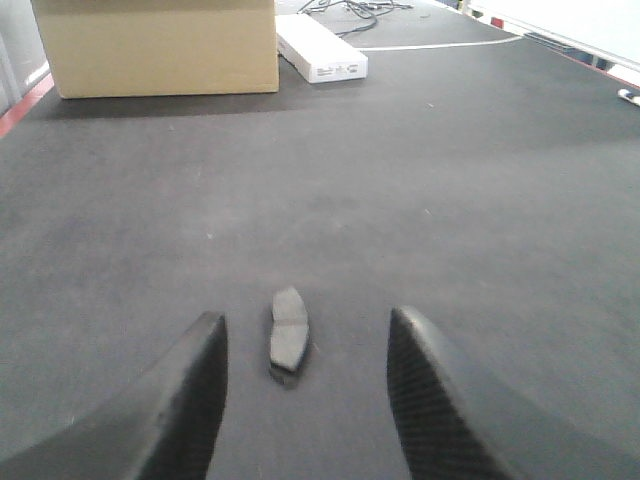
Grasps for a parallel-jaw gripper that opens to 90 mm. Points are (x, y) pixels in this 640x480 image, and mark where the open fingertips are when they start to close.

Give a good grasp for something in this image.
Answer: [[262, 333], [319, 331]]

